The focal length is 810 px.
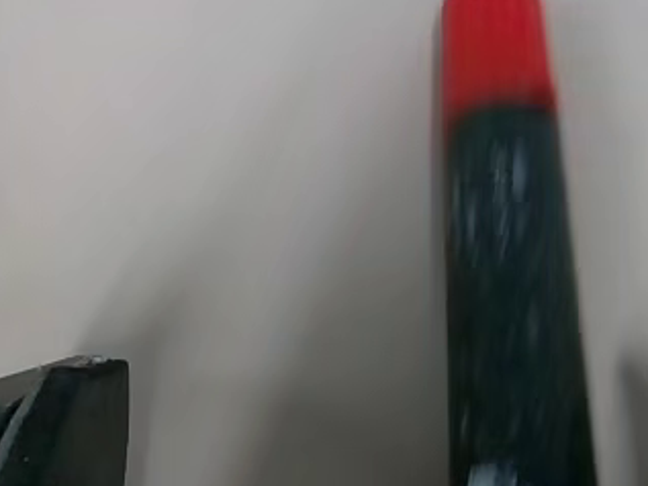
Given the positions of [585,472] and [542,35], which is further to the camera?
[542,35]

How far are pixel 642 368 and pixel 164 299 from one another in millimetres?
67

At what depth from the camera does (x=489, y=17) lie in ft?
0.40

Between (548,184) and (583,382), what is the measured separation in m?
0.03

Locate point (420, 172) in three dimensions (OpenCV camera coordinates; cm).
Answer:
(1.5, -1.1, 12.6)

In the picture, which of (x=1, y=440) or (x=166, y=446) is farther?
(x=166, y=446)

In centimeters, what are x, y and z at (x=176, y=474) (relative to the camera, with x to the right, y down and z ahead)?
(-1.9, 3.0, 10.1)

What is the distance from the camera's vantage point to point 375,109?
132 millimetres

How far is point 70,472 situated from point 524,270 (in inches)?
2.25

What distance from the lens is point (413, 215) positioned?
0.12 metres

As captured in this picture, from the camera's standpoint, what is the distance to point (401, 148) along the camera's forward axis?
128 mm

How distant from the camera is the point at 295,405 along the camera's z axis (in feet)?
0.35

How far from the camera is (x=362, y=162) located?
127 millimetres

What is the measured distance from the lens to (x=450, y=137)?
114mm

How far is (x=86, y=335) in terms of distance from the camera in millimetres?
111
